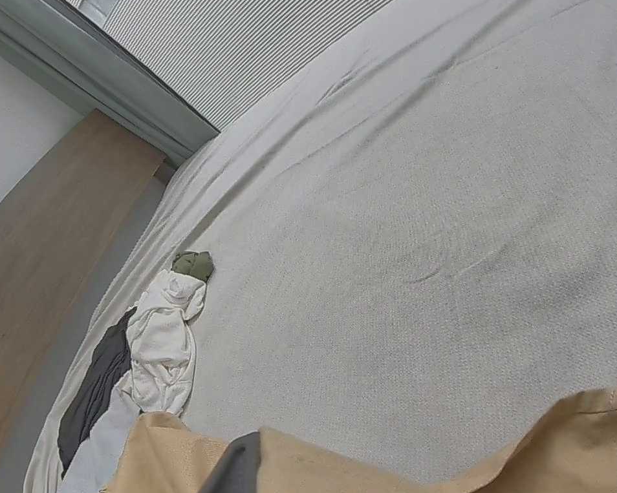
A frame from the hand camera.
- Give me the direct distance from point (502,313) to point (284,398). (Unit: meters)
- 0.192m.
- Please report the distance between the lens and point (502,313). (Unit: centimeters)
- 20.3cm.
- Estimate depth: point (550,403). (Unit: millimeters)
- 152mm.
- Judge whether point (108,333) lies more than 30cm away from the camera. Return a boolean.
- True
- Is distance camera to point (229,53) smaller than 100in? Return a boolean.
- True
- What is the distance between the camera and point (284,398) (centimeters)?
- 28.3cm.
